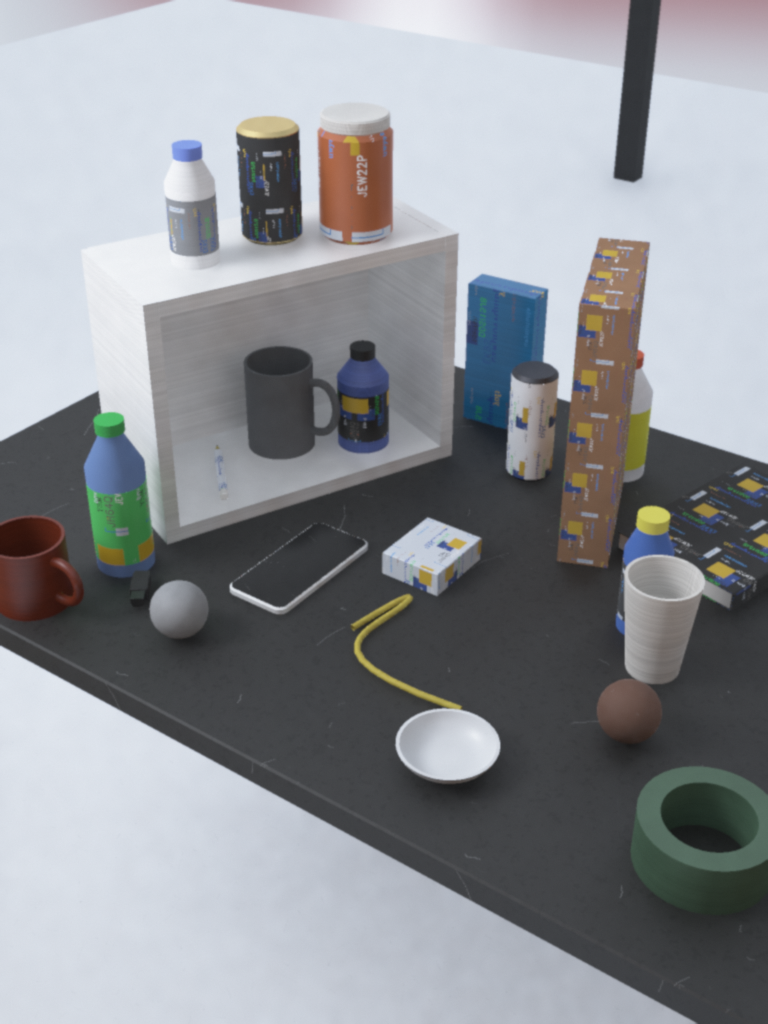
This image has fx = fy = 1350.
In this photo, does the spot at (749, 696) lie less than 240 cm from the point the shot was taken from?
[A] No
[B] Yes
B
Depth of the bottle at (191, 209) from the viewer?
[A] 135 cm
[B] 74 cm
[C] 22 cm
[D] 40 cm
A
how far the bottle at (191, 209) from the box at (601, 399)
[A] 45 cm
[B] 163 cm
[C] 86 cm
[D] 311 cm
A
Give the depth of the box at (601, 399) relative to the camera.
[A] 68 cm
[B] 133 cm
B
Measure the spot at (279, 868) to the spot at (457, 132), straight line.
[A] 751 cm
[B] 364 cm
B
